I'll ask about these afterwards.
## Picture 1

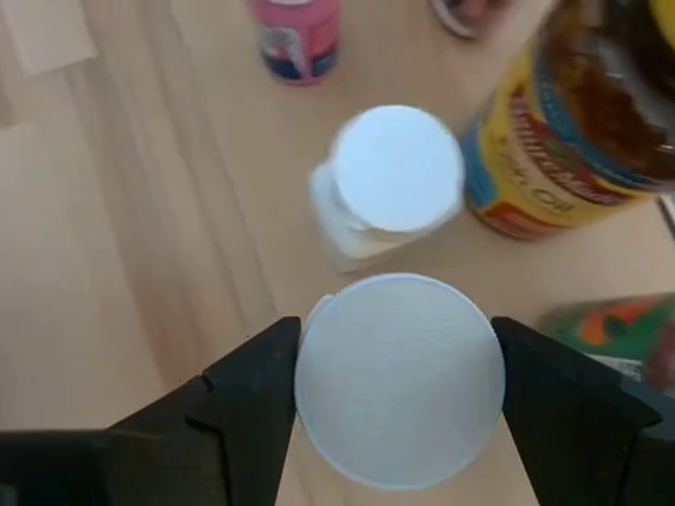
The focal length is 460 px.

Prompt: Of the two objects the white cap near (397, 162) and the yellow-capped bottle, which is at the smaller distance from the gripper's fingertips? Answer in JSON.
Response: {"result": "white cap"}

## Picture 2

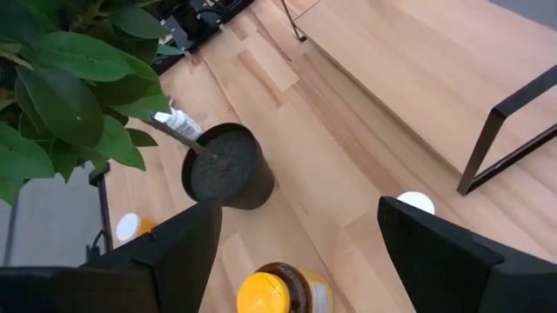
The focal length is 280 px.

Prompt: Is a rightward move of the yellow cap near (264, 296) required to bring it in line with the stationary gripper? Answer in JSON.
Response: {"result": true}

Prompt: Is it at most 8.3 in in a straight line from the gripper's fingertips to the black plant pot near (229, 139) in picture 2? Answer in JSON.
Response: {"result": false}

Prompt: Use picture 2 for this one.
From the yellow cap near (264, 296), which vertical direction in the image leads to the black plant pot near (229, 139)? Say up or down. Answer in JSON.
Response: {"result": "up"}

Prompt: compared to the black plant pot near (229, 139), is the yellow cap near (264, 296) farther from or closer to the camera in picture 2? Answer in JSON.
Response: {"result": "closer"}

